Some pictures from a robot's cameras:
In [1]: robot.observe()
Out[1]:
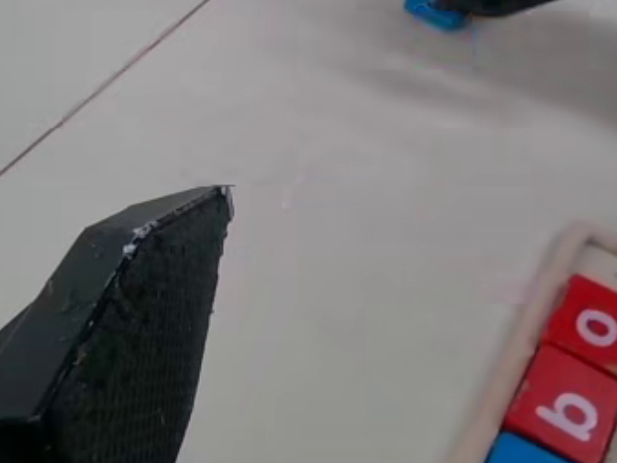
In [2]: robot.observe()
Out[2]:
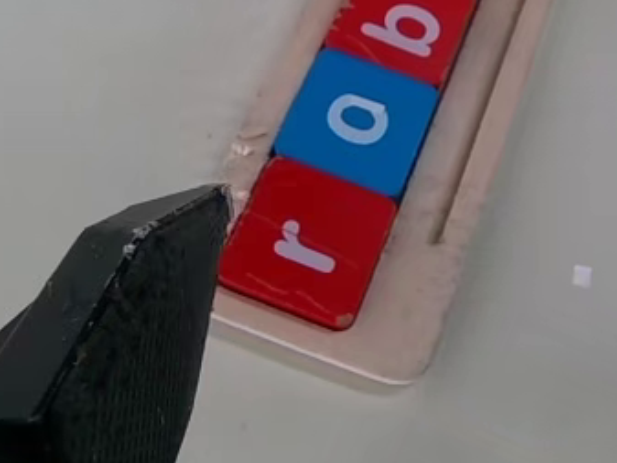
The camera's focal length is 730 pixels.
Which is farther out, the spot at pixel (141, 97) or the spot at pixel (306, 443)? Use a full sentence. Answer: From the camera's viewpoint, the farther of the spot at pixel (141, 97) and the spot at pixel (306, 443) is the spot at pixel (141, 97).
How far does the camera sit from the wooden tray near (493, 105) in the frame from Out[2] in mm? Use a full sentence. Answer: The distance between the lens and the wooden tray near (493, 105) in the frame from Out[2] is 174 millimetres.
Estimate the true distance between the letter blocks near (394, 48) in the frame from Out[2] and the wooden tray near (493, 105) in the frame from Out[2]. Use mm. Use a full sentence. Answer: The segment joining the letter blocks near (394, 48) in the frame from Out[2] and the wooden tray near (493, 105) in the frame from Out[2] has a length of 28 millimetres.
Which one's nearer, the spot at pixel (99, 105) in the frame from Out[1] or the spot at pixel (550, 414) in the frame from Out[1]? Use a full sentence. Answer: Of the spot at pixel (99, 105) in the frame from Out[1] and the spot at pixel (550, 414) in the frame from Out[1], the lower depth value goes to the spot at pixel (550, 414) in the frame from Out[1].
